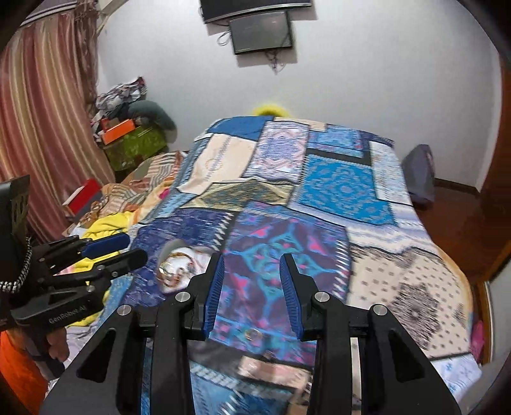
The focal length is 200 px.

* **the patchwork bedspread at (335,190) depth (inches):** 19.3
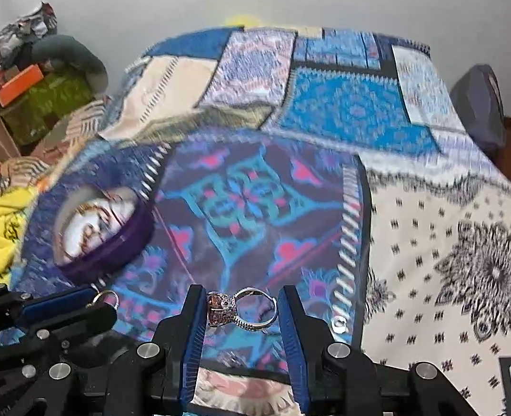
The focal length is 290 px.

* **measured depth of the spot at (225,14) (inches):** 47.2
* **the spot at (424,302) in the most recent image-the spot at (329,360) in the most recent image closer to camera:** spot at (329,360) in the most recent image
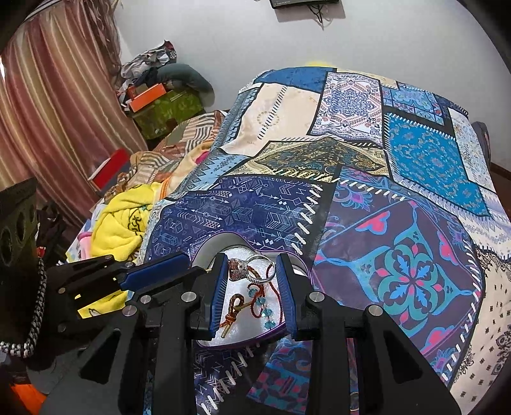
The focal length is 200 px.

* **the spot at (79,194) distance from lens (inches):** 46.4
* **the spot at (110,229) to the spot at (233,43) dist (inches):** 54.8
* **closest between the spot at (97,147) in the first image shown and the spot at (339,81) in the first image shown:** spot at (339,81) in the first image shown
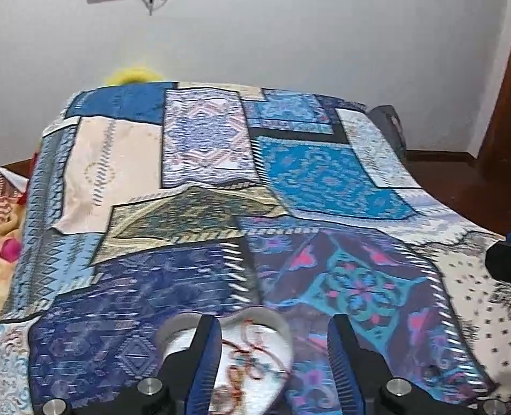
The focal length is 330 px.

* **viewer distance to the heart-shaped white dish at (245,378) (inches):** 8.0
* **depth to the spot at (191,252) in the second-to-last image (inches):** 7.9
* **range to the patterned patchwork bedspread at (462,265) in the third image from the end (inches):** 6.4
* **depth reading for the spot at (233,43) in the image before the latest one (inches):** 39.7
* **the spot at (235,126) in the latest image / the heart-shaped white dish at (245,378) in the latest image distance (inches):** 21.3
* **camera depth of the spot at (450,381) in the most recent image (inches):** 9.2
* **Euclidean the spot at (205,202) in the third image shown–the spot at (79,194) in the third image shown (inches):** 64.6
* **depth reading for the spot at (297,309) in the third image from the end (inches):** 3.9
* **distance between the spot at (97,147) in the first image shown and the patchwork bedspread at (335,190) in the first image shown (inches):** 75.5
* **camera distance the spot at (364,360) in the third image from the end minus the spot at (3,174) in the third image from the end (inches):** -27.9
